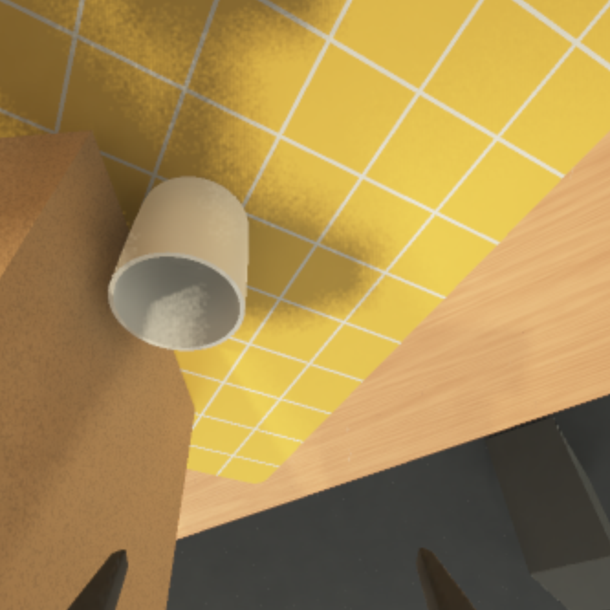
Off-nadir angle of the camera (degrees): 43
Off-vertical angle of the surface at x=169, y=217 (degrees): 1
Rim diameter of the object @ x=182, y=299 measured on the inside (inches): 1.9
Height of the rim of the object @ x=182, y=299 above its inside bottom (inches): 2.1
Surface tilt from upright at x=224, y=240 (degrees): 1
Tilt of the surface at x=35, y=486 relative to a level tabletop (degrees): 90
